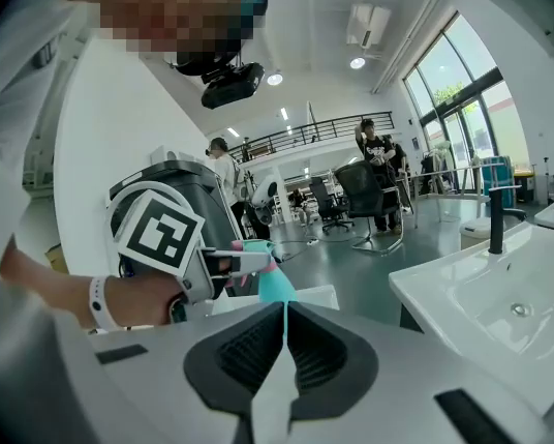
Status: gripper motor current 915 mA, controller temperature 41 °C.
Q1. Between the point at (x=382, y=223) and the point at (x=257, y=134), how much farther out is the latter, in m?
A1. 3.54 metres

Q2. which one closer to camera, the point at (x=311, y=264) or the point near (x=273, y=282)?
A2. the point near (x=273, y=282)

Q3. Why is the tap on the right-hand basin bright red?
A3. It isn't red; it's black.

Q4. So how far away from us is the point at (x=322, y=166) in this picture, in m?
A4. 5.50 metres

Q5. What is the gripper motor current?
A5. 915 mA

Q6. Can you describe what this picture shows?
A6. A wide-angle view from a gripper shows a white counter with a basin and black tap, an arm with a wristband near a square black-and-white marker, and people and office chairs in a bright, high-ceilinged room behind.

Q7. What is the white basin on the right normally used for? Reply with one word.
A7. Washing

